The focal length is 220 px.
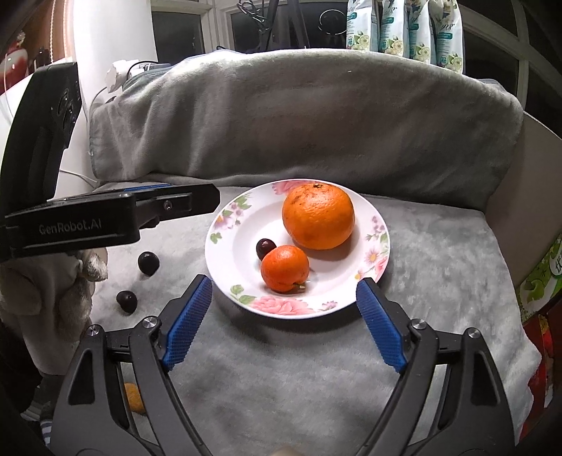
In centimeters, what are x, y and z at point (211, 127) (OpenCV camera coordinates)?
(-10.0, -13.4, 27.5)

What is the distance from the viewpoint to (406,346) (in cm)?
6.2

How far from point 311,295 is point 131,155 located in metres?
0.415

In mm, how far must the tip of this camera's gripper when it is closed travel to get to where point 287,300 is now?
44

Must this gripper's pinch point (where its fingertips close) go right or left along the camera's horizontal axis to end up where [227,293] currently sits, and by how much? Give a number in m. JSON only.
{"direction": "left", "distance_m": 0.044}

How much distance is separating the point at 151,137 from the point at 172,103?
0.248 feet

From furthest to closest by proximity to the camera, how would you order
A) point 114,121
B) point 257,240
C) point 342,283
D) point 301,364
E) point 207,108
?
point 114,121
point 207,108
point 257,240
point 342,283
point 301,364

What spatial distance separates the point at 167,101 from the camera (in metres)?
0.260

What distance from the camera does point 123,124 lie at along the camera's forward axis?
0.308m

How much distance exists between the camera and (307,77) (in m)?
0.210

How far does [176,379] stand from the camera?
0.125 metres

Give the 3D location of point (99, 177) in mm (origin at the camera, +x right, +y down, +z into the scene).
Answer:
(-441, -106, 377)

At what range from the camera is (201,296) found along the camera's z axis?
0.100m

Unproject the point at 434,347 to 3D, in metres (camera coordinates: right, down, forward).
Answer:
(0.056, 0.046, 0.054)

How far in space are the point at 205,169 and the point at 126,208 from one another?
0.296m

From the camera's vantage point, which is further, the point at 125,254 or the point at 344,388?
the point at 125,254

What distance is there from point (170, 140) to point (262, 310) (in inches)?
12.25

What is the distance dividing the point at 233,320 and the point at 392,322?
137mm

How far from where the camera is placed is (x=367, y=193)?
0.955 feet

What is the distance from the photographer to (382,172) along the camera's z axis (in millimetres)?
262

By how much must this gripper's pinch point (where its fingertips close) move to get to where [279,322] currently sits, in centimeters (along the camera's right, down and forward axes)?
(-0.3, 4.8, 3.6)

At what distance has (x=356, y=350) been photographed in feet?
0.457

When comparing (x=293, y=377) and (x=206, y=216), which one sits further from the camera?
(x=206, y=216)

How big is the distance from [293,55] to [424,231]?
0.261 meters

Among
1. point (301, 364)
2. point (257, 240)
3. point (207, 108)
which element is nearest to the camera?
point (301, 364)

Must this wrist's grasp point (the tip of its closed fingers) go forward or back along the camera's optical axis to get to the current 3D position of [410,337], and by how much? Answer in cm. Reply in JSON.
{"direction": "back", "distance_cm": 6.3}
